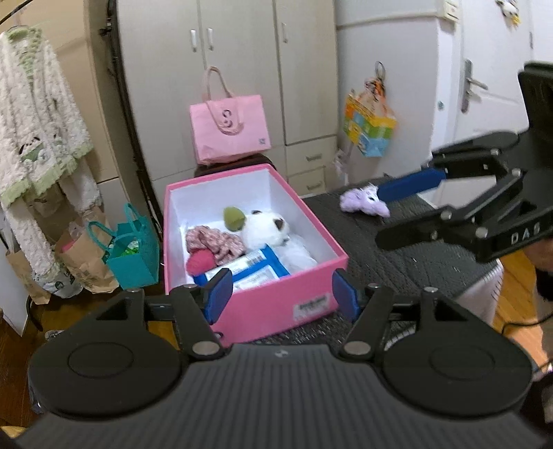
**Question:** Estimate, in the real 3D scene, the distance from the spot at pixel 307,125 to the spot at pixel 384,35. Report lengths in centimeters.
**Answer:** About 63.0 centimeters.

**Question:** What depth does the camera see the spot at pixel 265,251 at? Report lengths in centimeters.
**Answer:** About 38.4 centimeters.

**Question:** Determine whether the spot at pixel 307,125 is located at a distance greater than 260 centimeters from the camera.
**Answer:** No

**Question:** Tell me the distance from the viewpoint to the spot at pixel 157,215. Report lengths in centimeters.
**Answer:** That's 121.6 centimeters.

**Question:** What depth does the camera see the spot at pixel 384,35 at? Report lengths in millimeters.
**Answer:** Depth: 846 millimeters.

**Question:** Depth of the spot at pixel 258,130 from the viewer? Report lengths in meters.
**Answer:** I'd estimate 1.063 meters.

